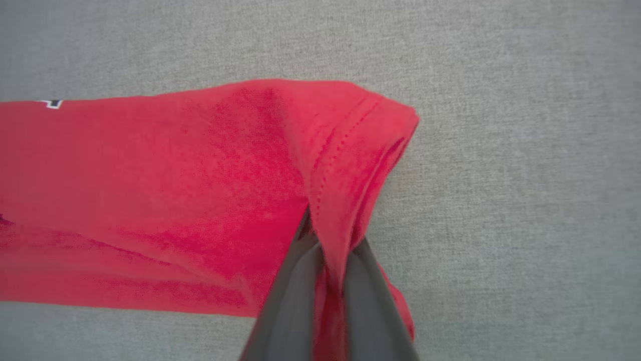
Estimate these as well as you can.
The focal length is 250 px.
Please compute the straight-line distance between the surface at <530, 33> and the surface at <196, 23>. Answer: approx. 20.0 cm
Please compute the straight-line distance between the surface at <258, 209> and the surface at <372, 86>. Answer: approx. 9.4 cm
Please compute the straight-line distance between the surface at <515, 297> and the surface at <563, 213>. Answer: approx. 5.0 cm
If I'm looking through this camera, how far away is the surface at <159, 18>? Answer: approx. 16.3 cm
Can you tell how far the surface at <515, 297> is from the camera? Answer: approx. 12.3 cm
